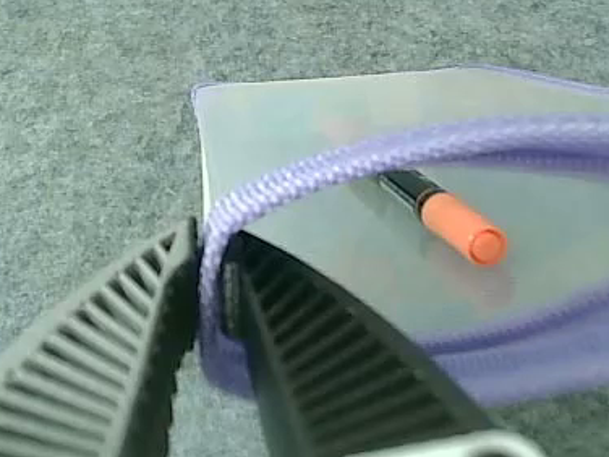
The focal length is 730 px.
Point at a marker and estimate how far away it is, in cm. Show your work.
Location: (439, 209)
Opposite edges: (431, 230), (456, 196)
Span in pixels = √((456 - 431)² + (230 - 196)²) = 42 px
Real span ≈ 1.6 cm
Distance from the camera = focal length · real span / span in pixels = 730 · 1.6 / 42 = 27.8 cm
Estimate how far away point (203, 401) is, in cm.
26.2
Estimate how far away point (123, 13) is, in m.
0.362
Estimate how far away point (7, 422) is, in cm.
8.6
